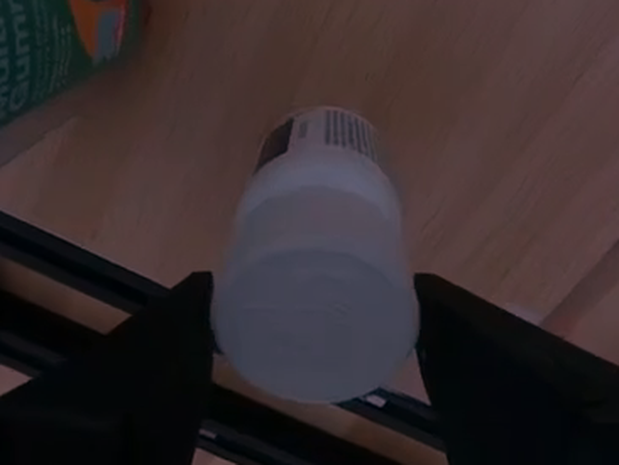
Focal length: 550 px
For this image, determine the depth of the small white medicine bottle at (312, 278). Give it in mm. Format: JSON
{"result_mm": 88}
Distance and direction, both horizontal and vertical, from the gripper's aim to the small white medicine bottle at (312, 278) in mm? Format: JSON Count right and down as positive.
{"right_mm": -4, "down_mm": -14}
